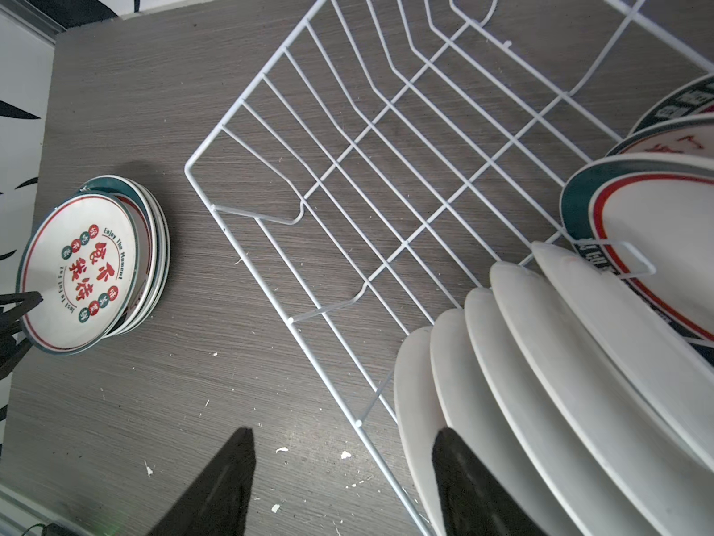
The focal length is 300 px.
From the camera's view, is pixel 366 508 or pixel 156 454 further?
pixel 156 454

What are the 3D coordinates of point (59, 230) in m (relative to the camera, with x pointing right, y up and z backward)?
(-0.420, 0.049, -0.411)

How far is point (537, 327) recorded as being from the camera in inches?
6.08

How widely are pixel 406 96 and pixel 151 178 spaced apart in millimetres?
377

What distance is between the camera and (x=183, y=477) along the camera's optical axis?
37.8 cm

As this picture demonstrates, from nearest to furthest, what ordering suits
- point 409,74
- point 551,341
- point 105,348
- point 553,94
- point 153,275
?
point 551,341 < point 553,94 < point 409,74 < point 153,275 < point 105,348

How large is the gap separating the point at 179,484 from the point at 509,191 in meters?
0.505

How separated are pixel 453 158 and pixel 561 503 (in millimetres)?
263

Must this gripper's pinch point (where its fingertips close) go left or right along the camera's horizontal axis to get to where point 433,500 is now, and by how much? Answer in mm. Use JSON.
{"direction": "right", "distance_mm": 37}

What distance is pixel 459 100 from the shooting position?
0.306 meters

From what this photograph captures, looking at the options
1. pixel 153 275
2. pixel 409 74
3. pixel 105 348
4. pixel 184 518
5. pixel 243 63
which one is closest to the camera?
pixel 184 518

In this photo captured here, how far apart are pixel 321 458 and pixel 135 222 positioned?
35.3 centimetres

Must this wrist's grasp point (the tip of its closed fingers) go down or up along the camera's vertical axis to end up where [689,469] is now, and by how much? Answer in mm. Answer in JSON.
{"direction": "down", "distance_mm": 21}

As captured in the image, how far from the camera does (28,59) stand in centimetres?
52.3

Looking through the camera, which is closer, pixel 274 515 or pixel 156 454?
pixel 274 515

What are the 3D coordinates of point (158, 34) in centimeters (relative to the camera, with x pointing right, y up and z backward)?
(-30.8, 33.8, -45.9)

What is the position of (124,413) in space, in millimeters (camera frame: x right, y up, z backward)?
(-333, -194, -417)

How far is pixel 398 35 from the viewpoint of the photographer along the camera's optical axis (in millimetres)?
331

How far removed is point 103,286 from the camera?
0.399 meters

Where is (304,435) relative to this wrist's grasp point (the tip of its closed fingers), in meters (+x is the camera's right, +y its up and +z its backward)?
(-0.057, -0.123, -0.238)

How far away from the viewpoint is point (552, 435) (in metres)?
0.132

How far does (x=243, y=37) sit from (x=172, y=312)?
1.192ft

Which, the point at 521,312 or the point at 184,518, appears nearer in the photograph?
the point at 184,518

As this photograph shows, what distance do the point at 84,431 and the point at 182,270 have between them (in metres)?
0.288

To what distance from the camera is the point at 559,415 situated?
13.6 cm

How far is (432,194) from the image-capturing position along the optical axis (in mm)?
306

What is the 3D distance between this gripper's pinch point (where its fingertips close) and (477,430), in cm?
8.3
